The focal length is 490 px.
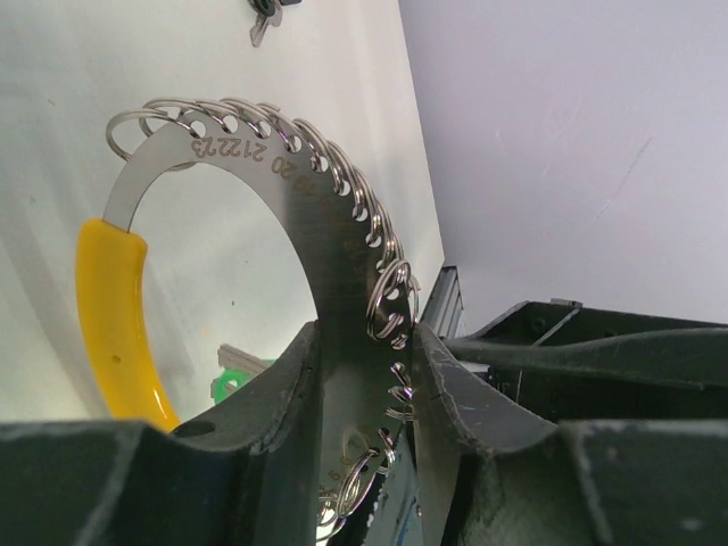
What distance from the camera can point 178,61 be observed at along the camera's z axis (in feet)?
0.703

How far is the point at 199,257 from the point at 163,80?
7.4 centimetres

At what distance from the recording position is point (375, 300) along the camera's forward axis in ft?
0.439

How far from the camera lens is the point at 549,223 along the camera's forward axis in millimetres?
751

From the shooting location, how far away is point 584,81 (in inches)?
26.40

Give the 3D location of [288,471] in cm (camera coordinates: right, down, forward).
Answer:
(-1.1, 2.9, 7.1)

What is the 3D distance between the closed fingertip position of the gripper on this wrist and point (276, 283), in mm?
132

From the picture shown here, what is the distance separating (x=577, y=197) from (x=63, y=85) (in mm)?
706

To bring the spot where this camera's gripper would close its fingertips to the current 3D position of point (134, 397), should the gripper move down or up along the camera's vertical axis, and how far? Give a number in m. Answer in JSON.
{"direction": "down", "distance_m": 0.019}

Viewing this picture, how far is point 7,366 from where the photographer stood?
13.3cm

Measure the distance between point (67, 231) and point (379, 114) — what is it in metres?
0.390

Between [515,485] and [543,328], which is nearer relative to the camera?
[515,485]

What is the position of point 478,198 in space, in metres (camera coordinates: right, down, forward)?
(0.180, -0.117, 0.768)

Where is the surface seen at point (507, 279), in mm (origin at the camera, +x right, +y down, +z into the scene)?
(237, 10, 802)

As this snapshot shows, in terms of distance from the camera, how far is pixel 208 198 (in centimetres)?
22.3

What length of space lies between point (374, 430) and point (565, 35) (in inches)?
27.01

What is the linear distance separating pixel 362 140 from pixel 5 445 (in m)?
0.428

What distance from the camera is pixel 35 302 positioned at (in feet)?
0.466

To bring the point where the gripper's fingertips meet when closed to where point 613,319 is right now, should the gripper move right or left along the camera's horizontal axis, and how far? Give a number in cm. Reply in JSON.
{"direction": "right", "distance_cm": 10.3}

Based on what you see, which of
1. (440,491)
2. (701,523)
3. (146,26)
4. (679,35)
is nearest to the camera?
(701,523)

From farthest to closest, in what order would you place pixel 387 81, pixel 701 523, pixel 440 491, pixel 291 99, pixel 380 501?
pixel 387 81 > pixel 380 501 > pixel 291 99 > pixel 440 491 > pixel 701 523

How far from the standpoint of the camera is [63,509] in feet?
0.101

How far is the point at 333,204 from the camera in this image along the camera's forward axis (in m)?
0.125

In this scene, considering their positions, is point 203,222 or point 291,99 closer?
point 203,222

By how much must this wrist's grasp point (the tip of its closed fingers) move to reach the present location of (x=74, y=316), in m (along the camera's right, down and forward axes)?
(-0.091, -0.005, 0.004)

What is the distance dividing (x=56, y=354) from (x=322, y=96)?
27.4cm

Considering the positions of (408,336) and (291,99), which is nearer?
(408,336)
